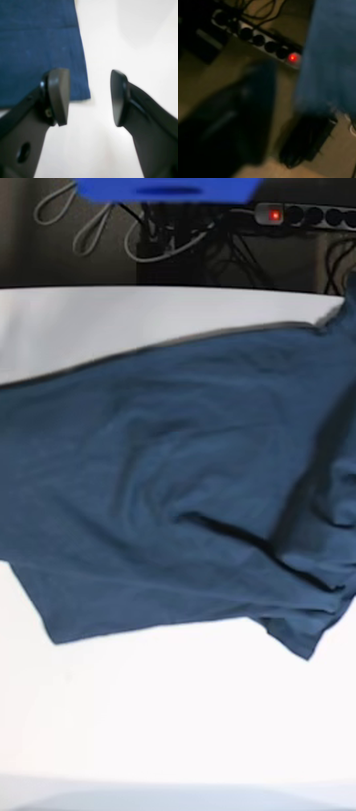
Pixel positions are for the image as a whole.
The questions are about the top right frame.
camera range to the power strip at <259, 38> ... 81 cm
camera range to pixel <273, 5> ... 83 cm
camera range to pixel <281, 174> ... 108 cm
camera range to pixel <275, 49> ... 82 cm
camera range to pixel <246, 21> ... 81 cm
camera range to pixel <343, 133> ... 102 cm
